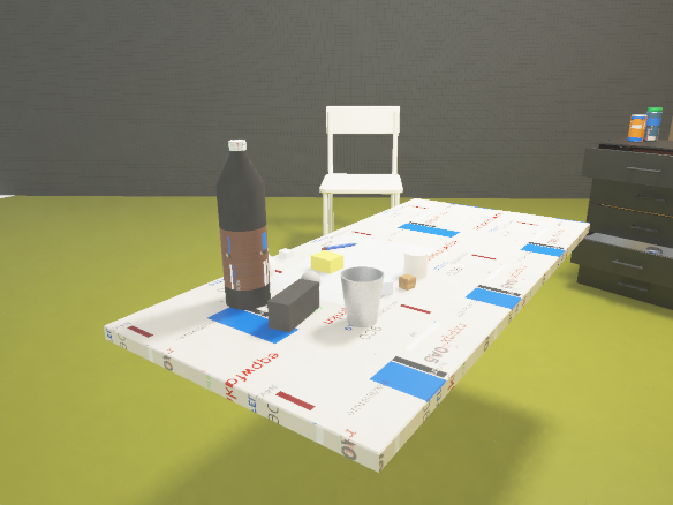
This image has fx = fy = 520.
Query: Which one is deeper in the image, the cylinder @ (416,262) or the bottle @ (243,231)? Answer in JSON.
Result: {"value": "cylinder"}
Query: Distance of the bottle @ (243,231) relative to the block @ (293,304) in centimeters? Answer in JSON.
Result: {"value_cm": 16.4}
Query: What's the distance to pixel (561,465) from the camera position in centimeters? Answer in JSON.
Result: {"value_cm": 143.1}
